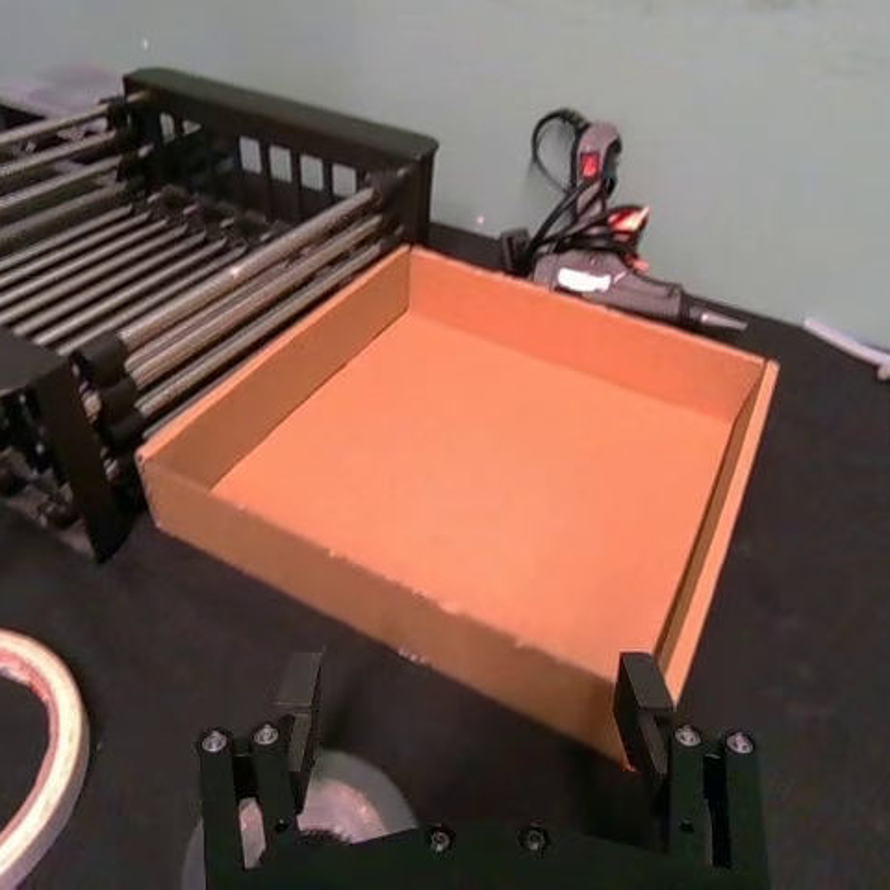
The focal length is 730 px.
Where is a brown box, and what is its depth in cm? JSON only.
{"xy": [488, 468], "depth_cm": 32.6}
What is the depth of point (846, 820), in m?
0.221
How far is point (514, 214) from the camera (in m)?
0.489
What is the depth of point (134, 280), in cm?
41.1
